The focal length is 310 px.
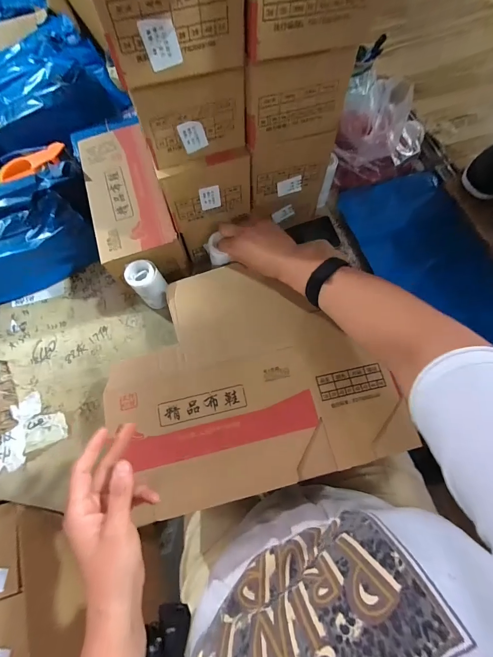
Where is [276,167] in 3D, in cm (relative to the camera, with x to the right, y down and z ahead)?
(4.6, -24.4, 46.7)

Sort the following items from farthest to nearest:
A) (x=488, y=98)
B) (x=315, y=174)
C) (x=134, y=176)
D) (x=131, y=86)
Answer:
(x=488, y=98)
(x=134, y=176)
(x=315, y=174)
(x=131, y=86)

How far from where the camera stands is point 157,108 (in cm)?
35.0

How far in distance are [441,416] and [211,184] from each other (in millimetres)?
406

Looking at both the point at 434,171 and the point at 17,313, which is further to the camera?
the point at 434,171

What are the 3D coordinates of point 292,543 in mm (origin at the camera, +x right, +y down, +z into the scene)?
(51, 242, 346)

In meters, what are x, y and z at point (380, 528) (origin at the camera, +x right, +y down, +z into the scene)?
(0.123, 0.184, 0.284)

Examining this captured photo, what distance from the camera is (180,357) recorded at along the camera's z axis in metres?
0.48

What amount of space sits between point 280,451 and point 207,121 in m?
0.44

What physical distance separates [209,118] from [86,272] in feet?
1.31

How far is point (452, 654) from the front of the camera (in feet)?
0.57

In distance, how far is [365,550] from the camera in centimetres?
26.6

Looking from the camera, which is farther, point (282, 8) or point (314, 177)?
point (314, 177)

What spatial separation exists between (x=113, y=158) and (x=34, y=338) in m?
0.37

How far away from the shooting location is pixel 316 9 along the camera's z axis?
28.7cm

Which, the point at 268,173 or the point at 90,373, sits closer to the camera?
the point at 268,173

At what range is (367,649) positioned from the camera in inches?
8.30

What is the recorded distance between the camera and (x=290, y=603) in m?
0.26

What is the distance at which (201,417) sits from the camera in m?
0.44

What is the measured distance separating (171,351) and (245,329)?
0.400ft

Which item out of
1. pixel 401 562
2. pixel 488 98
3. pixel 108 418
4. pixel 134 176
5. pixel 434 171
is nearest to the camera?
pixel 401 562

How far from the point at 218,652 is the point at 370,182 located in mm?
768

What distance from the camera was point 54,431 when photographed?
51.5cm
